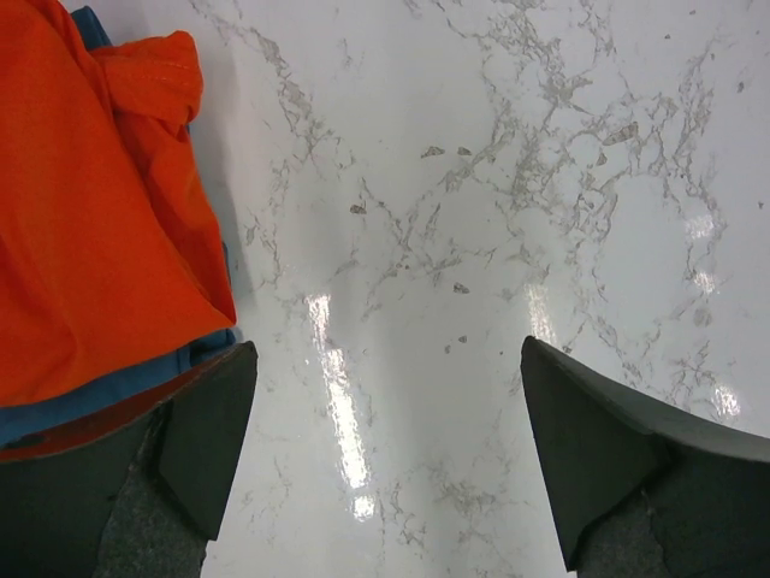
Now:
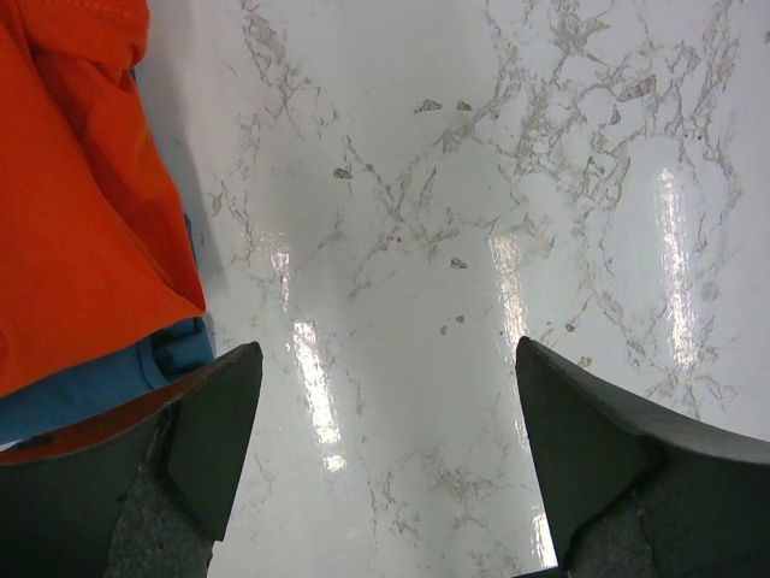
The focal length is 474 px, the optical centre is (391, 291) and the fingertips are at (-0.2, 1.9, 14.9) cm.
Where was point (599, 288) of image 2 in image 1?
[593, 312]
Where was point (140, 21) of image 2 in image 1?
[195, 88]
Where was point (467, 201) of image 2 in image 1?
[468, 233]
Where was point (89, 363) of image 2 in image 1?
[136, 365]
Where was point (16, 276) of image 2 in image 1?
[84, 286]
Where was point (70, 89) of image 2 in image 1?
[139, 141]
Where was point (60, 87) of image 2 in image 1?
[131, 139]
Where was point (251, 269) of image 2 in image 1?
[277, 291]
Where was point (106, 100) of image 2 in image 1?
[165, 149]
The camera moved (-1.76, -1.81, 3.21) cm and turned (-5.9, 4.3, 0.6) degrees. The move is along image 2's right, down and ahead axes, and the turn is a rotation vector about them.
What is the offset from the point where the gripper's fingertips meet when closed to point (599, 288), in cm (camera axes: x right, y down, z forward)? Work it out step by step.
Same point in image 1: (593, 312)
Lens distortion: small
With the camera's turn undone = (593, 312) rotated by (5.9, -4.3, -0.6) degrees = (552, 261)
Disparity in x = 552 − 599 = -47 px
Pixels from centre = 552 − 391 = 161 px
Depth = (focal length × move right − pixels from centre × move ahead) ÷ disparity = (474 × (-1.76) − 161 × 3.21) ÷ (-47) = (-834.24 − 516.81) ÷ (-47) = -1351.05 ÷ (-47) = 28.7 cm
Right of the camera = (x − centre x) × depth ÷ focal length = (599 − 391) × 28.7 ÷ 474 = 12.6 cm
Down from the camera = (y − centre y) × depth ÷ focal length = (288 − 291) × 28.7 ÷ 474 = -0.2 cm
Offset = (right, down, depth) − fingertips = (12.6, -0.2, 28.7) − (-0.2, 1.9, 14.9) = (12.8, -2.1, 13.8) cm
Between the fingers? no
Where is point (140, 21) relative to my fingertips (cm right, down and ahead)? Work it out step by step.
Same point in image 1: (195, 88)
Lens distortion: small
With the camera's turn undone = (195, 88) rotated by (5.9, -4.3, -0.6) degrees = (137, 21)
Disparity in x = 137 − 140 = -3 px, too small to triangulate
Depth ≈ 19.9 cm
Right of the camera ≈ -10.7 cm
Down from the camera ≈ -11.5 cm
Offset = (right, down, depth) − fingertips = (-10.7, -11.5, 19.9) − (-0.2, 1.9, 14.9) = (-10.5, -13.4, 5.0) cm
Between the fingers? no
